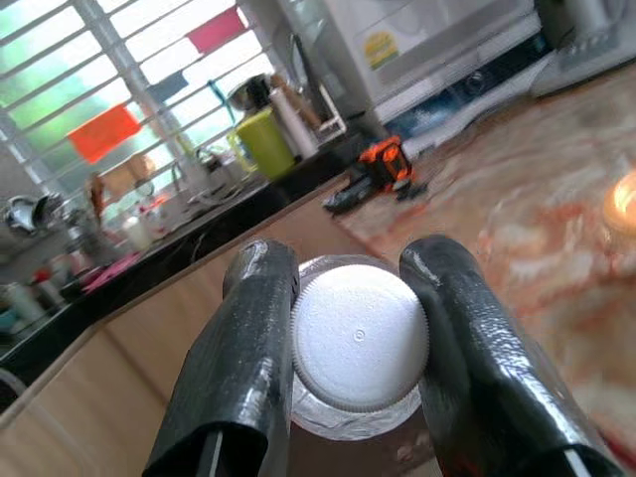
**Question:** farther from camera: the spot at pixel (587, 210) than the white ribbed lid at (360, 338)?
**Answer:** yes

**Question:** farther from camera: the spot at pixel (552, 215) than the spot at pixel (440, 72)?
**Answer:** no

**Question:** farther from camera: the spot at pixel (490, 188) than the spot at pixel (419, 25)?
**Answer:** no

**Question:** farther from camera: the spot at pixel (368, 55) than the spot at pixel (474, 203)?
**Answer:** yes

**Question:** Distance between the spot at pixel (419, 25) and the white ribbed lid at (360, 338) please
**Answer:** approx. 1.181 metres

